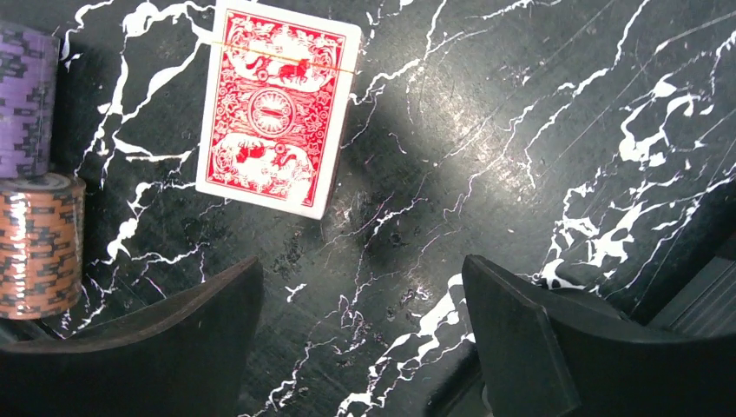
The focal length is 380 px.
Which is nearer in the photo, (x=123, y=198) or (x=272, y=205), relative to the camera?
(x=272, y=205)

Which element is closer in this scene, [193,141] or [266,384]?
[193,141]

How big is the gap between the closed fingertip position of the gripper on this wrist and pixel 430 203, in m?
0.07

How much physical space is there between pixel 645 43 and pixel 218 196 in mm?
226

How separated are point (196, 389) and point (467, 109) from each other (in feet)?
0.53

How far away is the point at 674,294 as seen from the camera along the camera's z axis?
0.21 meters

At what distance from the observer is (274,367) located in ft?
0.76

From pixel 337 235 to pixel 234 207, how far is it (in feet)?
0.19

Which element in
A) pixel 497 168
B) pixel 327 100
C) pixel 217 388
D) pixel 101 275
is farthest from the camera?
pixel 101 275

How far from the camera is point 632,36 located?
0.17 metres

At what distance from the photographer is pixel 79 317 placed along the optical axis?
23.0 cm

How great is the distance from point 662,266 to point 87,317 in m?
0.34

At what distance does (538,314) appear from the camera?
0.276 ft

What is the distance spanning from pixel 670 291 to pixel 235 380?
226 mm

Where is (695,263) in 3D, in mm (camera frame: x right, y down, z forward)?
(176, 28, 201)

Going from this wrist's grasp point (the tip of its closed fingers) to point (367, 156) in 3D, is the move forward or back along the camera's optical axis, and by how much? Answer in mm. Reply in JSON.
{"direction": "forward", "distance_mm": 46}

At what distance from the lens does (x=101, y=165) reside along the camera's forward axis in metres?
0.20

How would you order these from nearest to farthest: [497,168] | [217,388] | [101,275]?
[217,388] < [497,168] < [101,275]

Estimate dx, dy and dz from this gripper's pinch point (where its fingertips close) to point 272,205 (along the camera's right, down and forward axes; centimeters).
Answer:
(-4.5, -2.2, 3.5)

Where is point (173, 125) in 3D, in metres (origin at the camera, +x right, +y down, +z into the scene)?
(-0.103, -0.046, 0.197)

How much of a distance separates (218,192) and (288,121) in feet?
0.17

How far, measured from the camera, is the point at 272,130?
17.6cm

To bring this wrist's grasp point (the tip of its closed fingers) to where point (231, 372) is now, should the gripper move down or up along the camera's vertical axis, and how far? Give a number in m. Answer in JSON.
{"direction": "down", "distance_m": 0.028}

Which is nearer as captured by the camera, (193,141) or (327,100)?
(327,100)

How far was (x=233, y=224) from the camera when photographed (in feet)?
0.69

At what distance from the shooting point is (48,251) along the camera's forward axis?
0.608 ft

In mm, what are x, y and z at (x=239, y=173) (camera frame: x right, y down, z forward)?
(-62, -19, 182)
